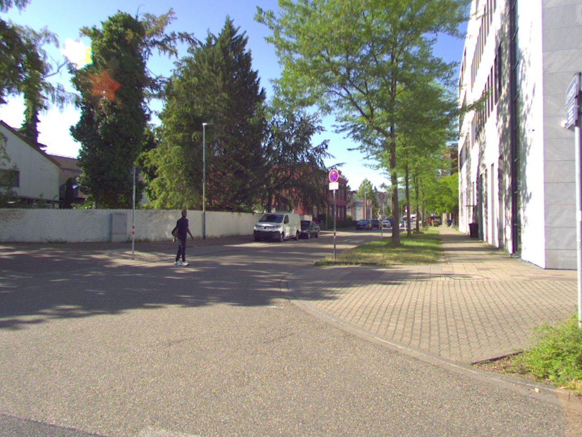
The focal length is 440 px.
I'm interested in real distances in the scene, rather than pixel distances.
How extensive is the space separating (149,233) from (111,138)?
203 inches

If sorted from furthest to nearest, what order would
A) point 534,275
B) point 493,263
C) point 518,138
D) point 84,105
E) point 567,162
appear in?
point 84,105
point 518,138
point 493,263
point 567,162
point 534,275

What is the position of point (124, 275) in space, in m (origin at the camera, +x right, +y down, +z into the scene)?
(-4.42, 1.46, 11.59)

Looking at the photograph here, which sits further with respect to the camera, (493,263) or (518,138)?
(518,138)

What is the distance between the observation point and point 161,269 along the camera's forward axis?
43.9 feet

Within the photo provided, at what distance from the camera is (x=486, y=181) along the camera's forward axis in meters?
26.6

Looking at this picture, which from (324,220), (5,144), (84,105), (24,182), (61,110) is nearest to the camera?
(84,105)

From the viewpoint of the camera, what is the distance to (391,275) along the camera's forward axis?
1154 cm

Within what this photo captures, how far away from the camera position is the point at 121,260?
15404 millimetres

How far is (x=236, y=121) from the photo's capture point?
3106 cm

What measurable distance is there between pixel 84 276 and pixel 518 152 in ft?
52.7

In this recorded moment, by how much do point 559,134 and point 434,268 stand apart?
192 inches

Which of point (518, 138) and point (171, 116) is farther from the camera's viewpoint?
point (171, 116)

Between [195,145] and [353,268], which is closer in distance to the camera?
[353,268]

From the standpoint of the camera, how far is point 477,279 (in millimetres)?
10122

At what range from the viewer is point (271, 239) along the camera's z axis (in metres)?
28.0

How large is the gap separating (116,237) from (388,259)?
13607 millimetres

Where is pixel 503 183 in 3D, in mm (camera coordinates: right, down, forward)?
(10030, -1619, 20825)

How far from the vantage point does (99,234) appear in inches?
840

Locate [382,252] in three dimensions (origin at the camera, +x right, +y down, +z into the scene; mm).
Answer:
(3703, 1343, 17905)

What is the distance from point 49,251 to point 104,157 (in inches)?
234

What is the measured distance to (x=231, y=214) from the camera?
102 ft

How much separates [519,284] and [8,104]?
1556cm
